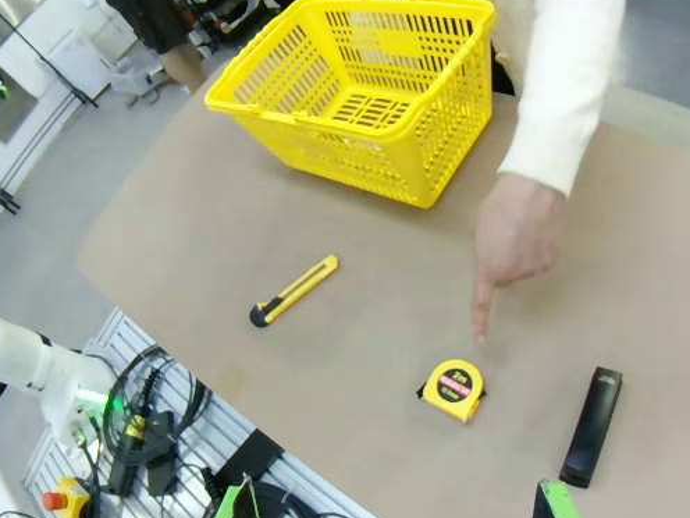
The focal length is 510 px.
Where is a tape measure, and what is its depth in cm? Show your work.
Pixel: (455, 390)
Edges: (431, 372), (479, 401)
Apparent size = √((479 − 431)² + (401 − 372)²) = 56 px
Physical size ≈ 6.2 cm
Depth = focal length × physical size ÷ apparent size = 510 × 6.2 ÷ 56 = 56.5 cm
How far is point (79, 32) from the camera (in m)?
2.864
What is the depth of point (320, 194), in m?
0.736
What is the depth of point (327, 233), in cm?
70.2
